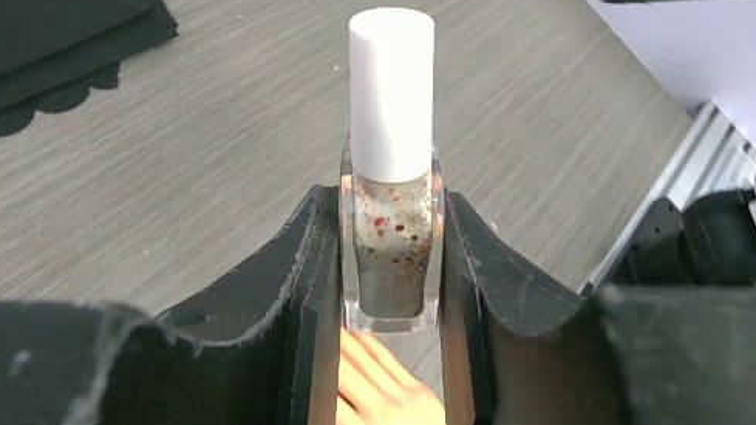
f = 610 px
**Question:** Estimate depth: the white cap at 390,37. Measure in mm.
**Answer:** The depth is 103 mm.

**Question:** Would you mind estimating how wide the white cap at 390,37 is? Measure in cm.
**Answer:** roughly 1.5 cm

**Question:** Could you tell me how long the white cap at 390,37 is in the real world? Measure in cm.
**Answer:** 3.2 cm or so.

